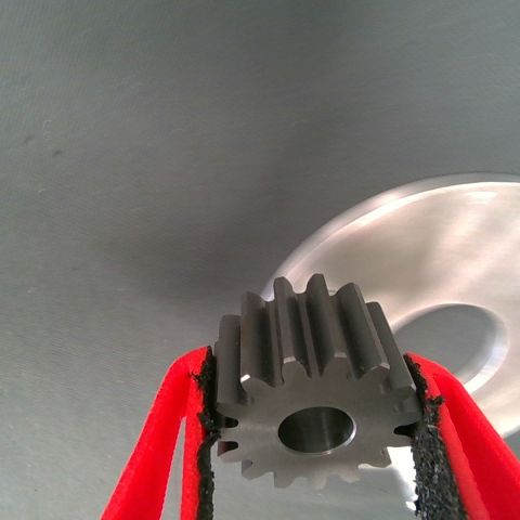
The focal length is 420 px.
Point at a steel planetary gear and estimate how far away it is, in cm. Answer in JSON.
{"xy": [316, 392], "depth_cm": 7.7}
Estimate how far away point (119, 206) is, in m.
0.116
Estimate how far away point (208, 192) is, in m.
0.116
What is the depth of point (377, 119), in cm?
11.1
